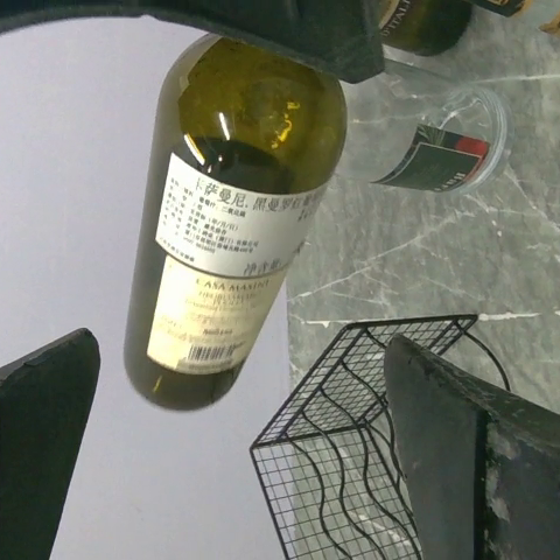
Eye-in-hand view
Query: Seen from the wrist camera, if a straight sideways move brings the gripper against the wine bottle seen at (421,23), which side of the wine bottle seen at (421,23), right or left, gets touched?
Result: Left
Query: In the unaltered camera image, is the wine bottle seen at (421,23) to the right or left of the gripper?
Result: Right
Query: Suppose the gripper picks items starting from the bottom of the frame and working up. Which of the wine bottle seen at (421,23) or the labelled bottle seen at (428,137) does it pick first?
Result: The labelled bottle
